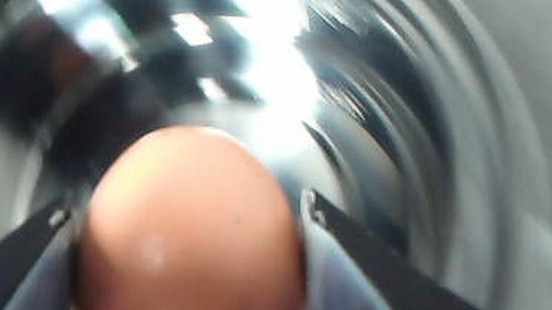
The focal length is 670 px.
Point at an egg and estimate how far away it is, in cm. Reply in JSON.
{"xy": [188, 264], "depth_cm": 10.5}
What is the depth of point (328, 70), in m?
0.300
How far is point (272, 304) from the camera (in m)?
0.108
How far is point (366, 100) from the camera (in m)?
0.289
